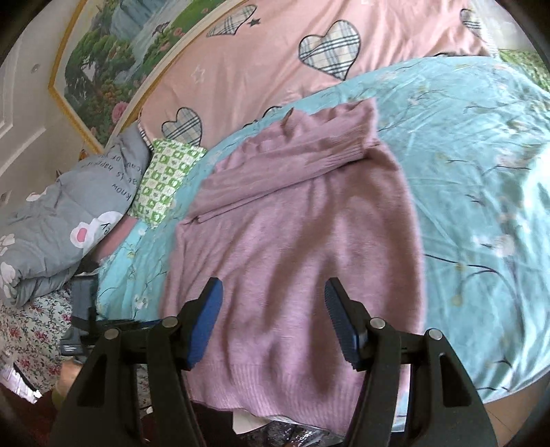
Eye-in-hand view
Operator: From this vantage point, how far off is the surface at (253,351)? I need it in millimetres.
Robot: Close to 176 mm.
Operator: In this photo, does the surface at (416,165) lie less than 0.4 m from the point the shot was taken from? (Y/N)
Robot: Y
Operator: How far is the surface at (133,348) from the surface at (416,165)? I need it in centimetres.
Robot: approx 30 cm
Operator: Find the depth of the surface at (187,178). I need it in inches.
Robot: Depth: 28 in.
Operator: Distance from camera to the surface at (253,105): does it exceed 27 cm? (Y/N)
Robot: Y
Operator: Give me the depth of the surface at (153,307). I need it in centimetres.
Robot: 35 cm.
